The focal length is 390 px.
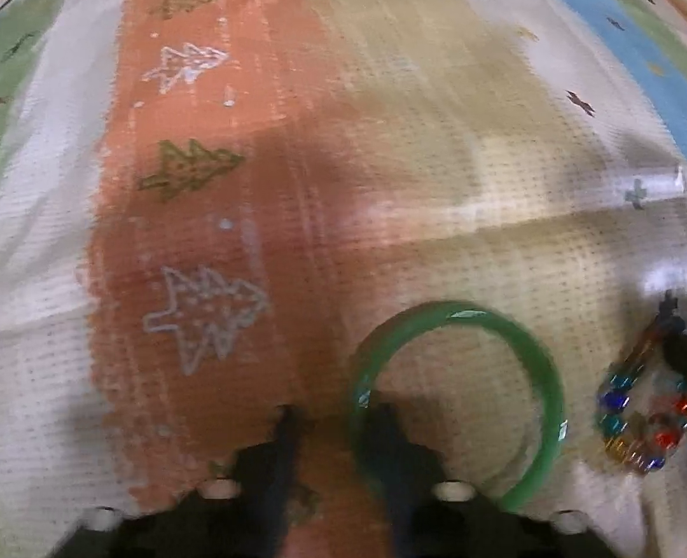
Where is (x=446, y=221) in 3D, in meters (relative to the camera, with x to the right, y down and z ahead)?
(0.037, -0.021, 0.136)

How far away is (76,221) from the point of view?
13.0cm

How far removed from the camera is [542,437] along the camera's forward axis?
0.373ft

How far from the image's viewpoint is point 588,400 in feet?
0.385

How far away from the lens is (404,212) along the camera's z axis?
13.6 centimetres

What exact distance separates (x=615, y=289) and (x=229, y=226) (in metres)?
0.149

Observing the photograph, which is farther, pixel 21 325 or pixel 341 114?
pixel 341 114

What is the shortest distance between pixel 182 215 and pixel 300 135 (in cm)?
5.5

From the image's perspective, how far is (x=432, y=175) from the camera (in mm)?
142

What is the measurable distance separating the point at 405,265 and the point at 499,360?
45 mm

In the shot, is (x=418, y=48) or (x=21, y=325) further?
(x=418, y=48)

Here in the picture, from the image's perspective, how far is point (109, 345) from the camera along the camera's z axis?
11.3 cm

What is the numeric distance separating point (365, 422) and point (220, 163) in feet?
0.354

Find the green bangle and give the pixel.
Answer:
(459, 394)

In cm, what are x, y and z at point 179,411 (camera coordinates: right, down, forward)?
(-5.2, 4.0, 11.0)

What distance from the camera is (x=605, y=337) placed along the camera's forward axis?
12.4cm

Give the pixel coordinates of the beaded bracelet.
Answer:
(638, 421)

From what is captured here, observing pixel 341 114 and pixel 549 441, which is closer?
pixel 549 441

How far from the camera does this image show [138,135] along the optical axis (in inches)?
5.78
